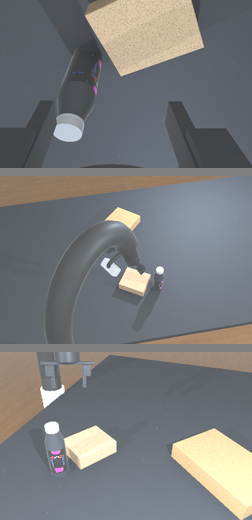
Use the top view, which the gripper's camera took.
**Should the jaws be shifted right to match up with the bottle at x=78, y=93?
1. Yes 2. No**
2

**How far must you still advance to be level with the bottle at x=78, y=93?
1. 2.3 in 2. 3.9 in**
2

